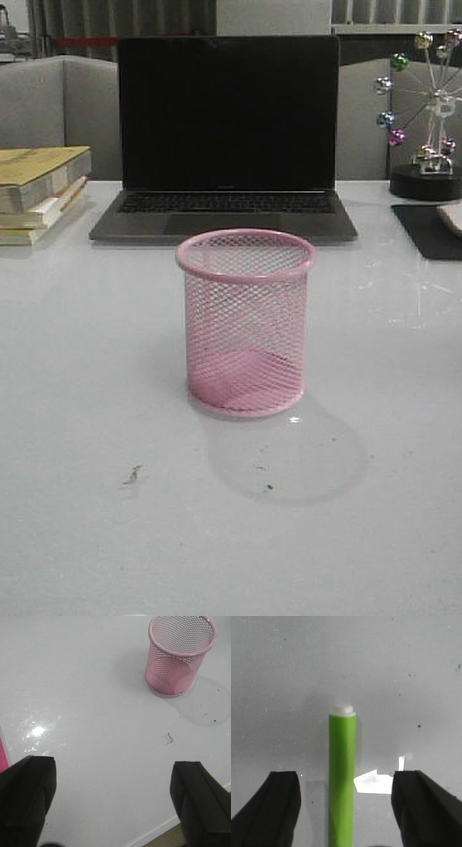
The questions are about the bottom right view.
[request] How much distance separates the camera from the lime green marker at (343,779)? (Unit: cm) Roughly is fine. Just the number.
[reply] 15
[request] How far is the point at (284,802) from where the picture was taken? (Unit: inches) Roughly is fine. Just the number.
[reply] 3
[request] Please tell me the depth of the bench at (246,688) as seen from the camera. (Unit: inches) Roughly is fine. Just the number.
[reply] 5
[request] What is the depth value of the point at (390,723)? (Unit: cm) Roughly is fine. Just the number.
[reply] 15
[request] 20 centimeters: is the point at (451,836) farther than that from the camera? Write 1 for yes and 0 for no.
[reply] 0
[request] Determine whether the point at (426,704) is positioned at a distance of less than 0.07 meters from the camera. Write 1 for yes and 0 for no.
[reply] 0
